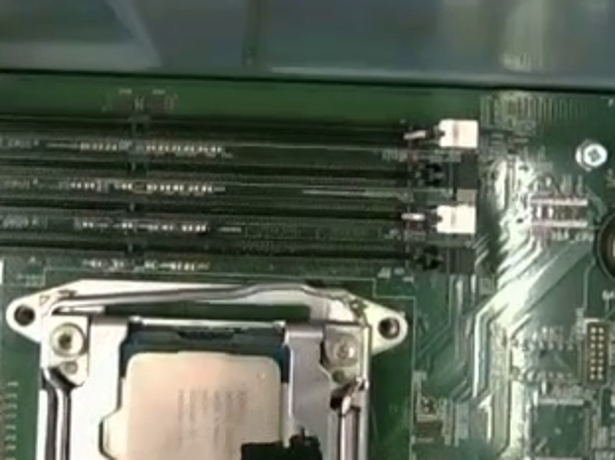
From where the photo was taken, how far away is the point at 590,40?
0.154 metres

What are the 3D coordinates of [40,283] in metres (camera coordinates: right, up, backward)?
(-0.069, -0.014, -0.199)

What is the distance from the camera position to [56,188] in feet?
0.646

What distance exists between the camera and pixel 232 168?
0.200 m

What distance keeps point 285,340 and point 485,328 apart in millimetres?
53

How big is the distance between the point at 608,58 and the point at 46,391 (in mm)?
152

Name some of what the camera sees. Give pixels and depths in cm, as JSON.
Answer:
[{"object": "silvery cpu cover", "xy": [68, 425], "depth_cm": 19.7}]

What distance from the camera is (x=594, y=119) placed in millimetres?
211

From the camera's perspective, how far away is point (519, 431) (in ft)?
0.698

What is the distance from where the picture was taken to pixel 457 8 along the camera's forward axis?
13.1cm

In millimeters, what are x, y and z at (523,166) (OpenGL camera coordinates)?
(56, 17, -210)

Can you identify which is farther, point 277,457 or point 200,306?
point 200,306

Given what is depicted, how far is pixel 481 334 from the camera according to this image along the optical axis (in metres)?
0.211

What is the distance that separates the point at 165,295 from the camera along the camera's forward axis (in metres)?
0.198

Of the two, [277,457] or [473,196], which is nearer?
[277,457]

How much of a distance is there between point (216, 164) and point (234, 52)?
0.038 meters

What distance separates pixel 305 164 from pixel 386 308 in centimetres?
4.2

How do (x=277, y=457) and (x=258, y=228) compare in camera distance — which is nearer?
(x=277, y=457)
